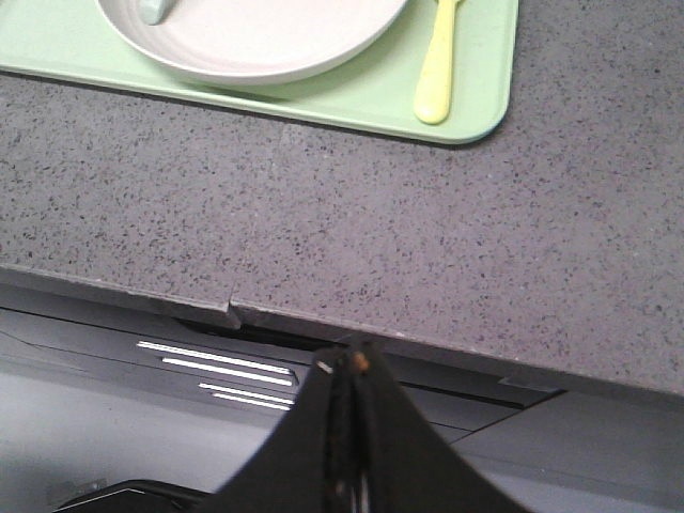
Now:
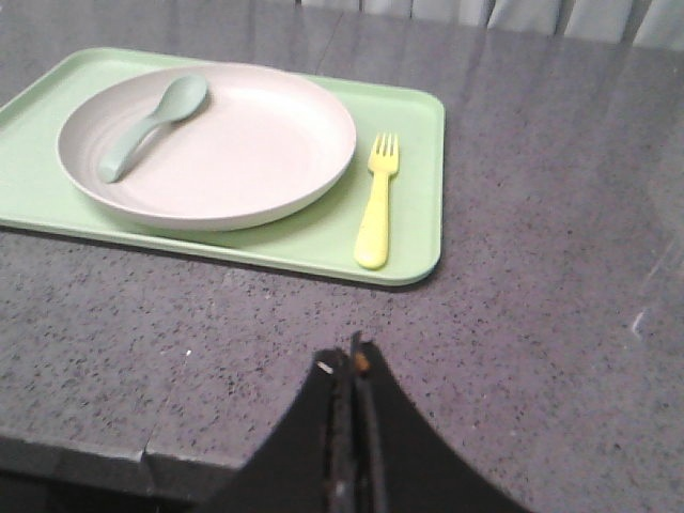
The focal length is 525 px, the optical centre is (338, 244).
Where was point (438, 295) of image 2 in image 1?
[501, 152]
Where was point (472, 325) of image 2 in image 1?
[533, 185]
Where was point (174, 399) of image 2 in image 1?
[249, 258]
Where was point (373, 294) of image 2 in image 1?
[432, 152]
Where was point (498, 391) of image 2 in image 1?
[551, 254]
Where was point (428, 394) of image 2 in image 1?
[480, 257]
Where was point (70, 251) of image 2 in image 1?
[128, 106]
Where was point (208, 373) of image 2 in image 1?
[276, 235]
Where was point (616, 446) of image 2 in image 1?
[657, 307]
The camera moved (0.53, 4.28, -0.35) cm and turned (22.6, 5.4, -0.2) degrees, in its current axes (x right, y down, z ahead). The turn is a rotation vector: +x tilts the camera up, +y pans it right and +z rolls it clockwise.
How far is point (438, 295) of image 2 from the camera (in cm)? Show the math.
In image 1: (501, 152)
Lens distortion: small
Corrected for the turn = (501, 152) rotated by (-22.6, -5.4, 0.2) degrees = (449, 362)
Parallax in y = 362 - 295 = 67 px
Pixels from centre = 362 - 244 = 118 px
Depth = (focal length * move down - pixels from centre * move ahead) / parallax = (525 * 4.28 - 118 * (-0.35)) / 67 = (2247 - (-41.3)) / 67 = 2288.3 / 67 = 34.2 cm
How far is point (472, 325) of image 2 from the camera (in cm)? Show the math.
In image 1: (533, 185)
Lens distortion: small
Corrected for the turn = (533, 185) rotated by (-22.6, -5.4, 0.2) degrees = (483, 396)
Parallax in y = 396 - 325 = 71 px
Pixels from centre = 396 - 244 = 152 px
Depth = (focal length * move down - pixels from centre * move ahead) / parallax = (525 * 4.28 - 152 * (-0.35)) / 71 = (2247 - (-53.2)) / 71 = 2300.2 / 71 = 32.4 cm
